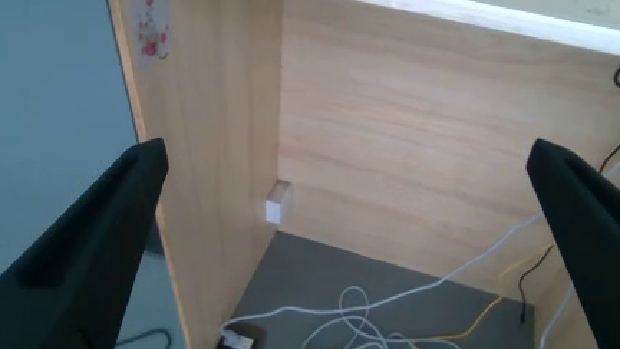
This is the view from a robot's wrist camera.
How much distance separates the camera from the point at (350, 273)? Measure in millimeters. 1308 millimeters
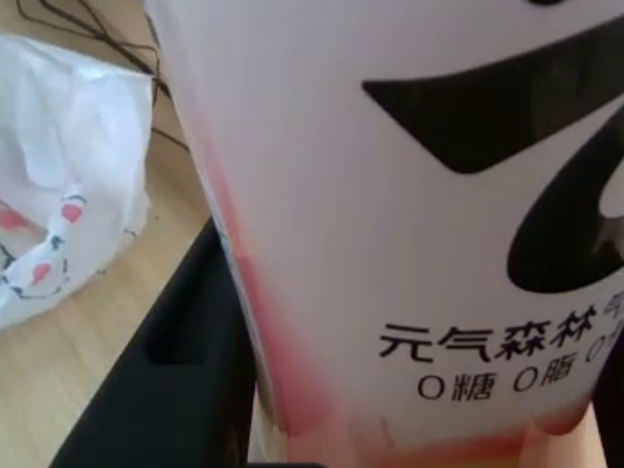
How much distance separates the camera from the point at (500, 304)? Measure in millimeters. 64 millimeters
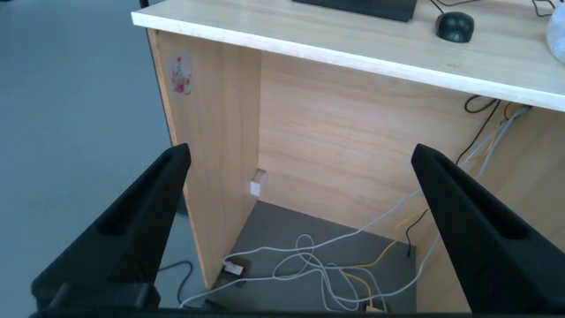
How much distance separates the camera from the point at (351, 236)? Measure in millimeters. 1283 millimeters
